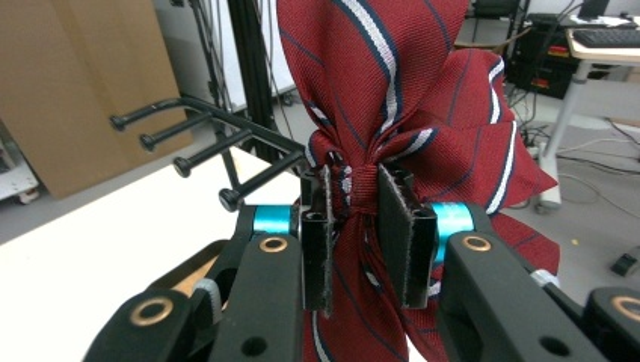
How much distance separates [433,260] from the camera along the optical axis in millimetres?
82

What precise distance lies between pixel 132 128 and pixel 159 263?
163.1cm

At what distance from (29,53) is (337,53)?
1.780 metres

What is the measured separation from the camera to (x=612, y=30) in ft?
3.433

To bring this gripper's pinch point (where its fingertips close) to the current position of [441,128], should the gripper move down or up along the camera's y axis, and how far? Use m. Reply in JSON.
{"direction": "up", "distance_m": 0.026}

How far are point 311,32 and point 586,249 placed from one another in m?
1.485

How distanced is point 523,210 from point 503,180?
1476mm

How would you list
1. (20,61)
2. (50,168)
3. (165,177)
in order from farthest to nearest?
(50,168) > (20,61) > (165,177)

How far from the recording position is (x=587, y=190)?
4.753 feet

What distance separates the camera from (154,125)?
1.812 m

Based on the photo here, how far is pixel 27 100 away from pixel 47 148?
0.225 m

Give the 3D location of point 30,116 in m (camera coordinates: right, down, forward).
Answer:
(-1.256, -0.281, 1.415)

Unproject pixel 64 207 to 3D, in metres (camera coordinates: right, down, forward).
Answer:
(-1.226, 0.125, 1.561)

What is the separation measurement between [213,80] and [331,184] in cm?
114.8

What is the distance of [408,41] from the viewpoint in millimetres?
93

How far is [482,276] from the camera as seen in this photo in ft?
0.198

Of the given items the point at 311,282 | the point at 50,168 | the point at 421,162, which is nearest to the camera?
the point at 311,282

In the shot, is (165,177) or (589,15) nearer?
(165,177)

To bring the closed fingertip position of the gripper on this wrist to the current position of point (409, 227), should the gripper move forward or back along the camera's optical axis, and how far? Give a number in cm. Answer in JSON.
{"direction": "back", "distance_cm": 3.4}

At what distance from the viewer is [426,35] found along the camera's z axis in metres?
0.094

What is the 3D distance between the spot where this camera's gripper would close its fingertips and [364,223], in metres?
0.011

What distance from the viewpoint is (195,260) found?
1.097 feet

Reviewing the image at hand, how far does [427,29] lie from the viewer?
0.093m

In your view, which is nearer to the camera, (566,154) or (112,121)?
(112,121)

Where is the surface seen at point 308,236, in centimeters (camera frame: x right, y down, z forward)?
(-0.3, 1.4, 8.1)

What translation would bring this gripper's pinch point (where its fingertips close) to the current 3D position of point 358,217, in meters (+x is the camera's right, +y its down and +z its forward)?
(0.005, 0.005, 0.002)

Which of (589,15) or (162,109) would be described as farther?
(589,15)
